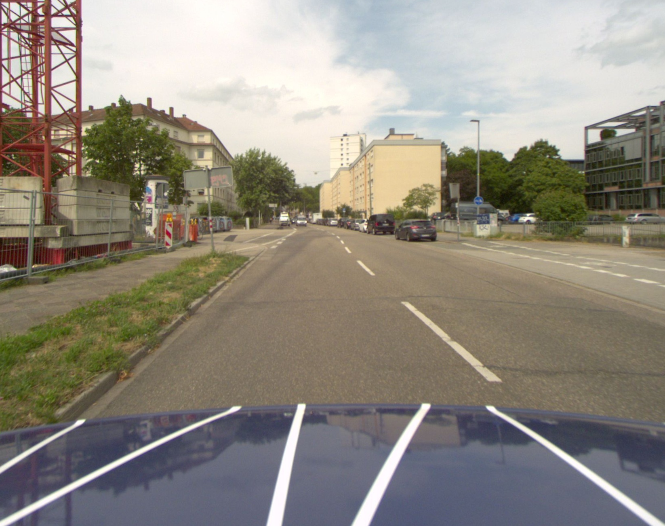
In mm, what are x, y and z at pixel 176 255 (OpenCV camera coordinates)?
(-6323, -308, 14426)

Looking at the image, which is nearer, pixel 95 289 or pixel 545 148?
pixel 95 289

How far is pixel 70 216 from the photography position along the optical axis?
11.8 meters

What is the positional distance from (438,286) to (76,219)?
1177 centimetres

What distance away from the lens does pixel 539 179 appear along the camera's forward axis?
63520 mm

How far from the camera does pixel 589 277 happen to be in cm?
971

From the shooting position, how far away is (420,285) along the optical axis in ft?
28.6

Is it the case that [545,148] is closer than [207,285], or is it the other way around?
[207,285]

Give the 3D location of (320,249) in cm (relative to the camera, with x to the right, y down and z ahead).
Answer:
(-65, -69, 1768)

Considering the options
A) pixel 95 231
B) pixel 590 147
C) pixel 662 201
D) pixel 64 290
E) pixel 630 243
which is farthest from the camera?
pixel 590 147

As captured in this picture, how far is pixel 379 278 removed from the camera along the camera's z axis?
9582 mm

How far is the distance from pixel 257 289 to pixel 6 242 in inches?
439

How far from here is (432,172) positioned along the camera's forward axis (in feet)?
227

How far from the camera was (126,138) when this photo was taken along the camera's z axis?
20.7 meters

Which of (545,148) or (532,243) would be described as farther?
(545,148)

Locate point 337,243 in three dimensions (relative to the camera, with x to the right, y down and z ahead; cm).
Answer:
(20, -116, 2124)

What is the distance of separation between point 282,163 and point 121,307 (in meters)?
45.7

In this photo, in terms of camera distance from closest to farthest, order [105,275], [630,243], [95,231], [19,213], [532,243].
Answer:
[105,275], [19,213], [95,231], [532,243], [630,243]

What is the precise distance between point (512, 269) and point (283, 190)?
41832 millimetres

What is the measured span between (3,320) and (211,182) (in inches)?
314

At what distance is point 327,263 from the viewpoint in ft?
41.4

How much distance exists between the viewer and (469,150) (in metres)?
73.0

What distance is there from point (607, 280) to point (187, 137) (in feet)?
200
